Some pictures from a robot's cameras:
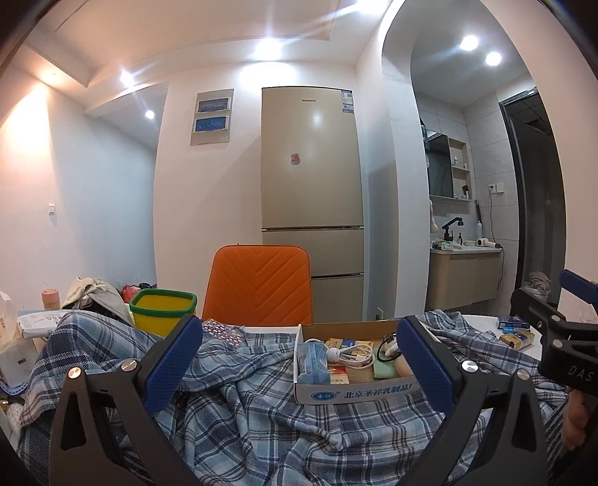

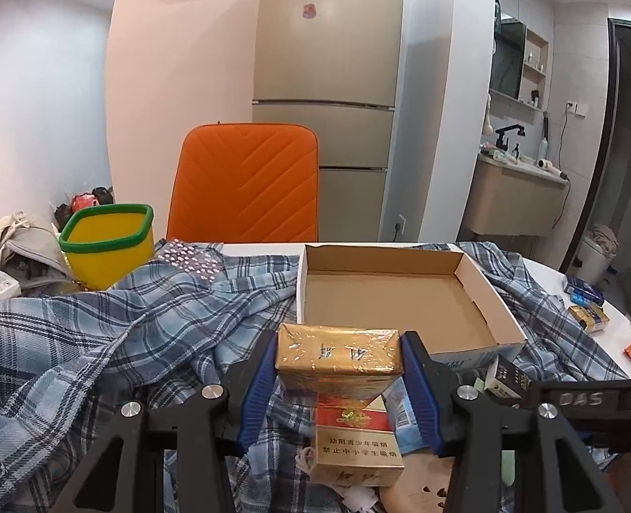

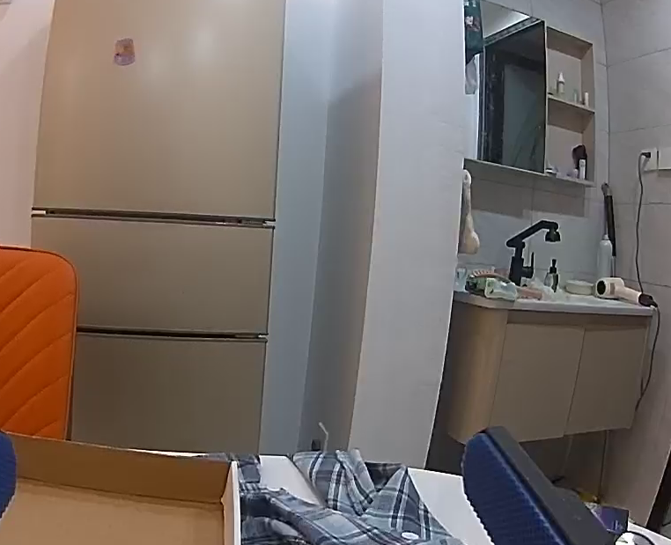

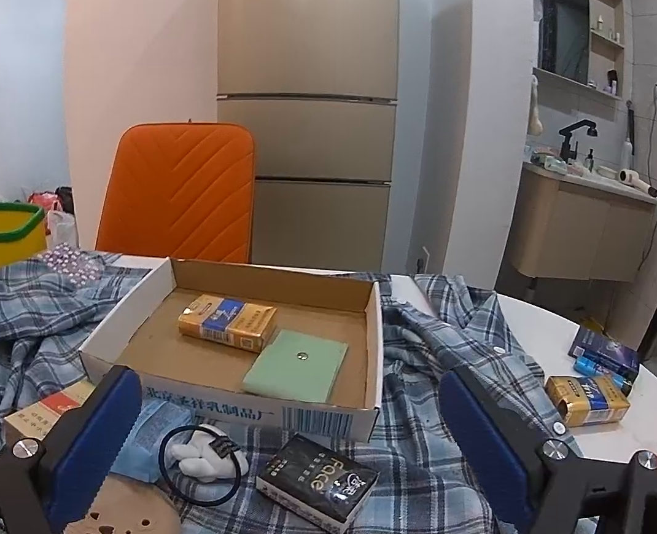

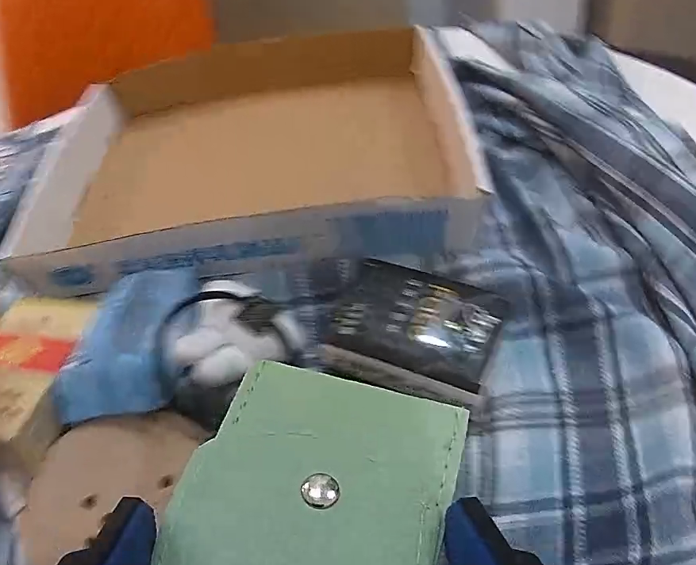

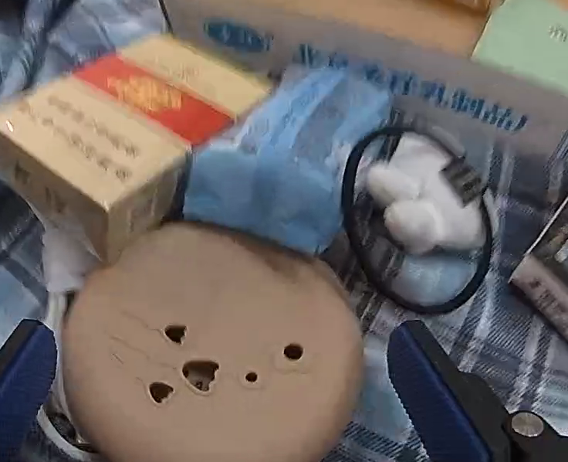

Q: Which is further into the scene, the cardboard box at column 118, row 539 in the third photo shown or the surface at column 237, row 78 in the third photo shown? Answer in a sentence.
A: The surface at column 237, row 78 in the third photo shown lies farther out.
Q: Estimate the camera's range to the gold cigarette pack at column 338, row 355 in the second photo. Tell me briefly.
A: Around 105 mm.
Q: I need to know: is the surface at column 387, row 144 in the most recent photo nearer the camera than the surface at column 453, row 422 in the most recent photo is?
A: No.
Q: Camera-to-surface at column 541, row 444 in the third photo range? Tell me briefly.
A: Approximately 2005 mm.
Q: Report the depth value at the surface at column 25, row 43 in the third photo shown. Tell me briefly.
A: Approximately 1347 mm.
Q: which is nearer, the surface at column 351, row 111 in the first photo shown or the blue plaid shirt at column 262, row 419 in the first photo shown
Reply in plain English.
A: Looks like the blue plaid shirt at column 262, row 419 in the first photo shown.
